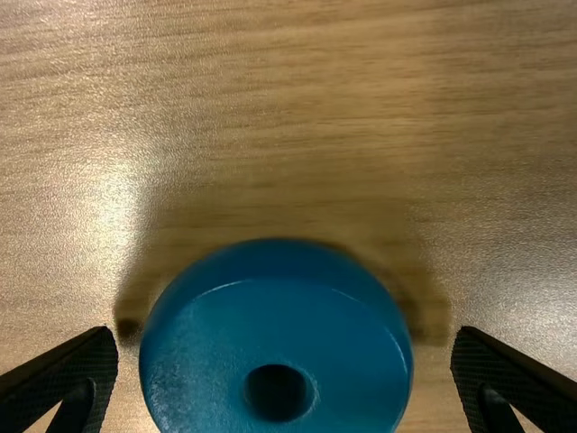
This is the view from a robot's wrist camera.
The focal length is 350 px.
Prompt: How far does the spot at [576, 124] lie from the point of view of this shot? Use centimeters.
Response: 7.9

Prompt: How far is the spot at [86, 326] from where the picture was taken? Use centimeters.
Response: 9.9

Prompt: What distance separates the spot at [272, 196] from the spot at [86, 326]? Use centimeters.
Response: 6.6

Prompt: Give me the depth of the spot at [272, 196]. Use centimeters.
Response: 8.6

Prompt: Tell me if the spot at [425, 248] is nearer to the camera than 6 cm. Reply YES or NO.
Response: NO.

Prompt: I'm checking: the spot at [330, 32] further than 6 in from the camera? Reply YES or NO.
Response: NO.

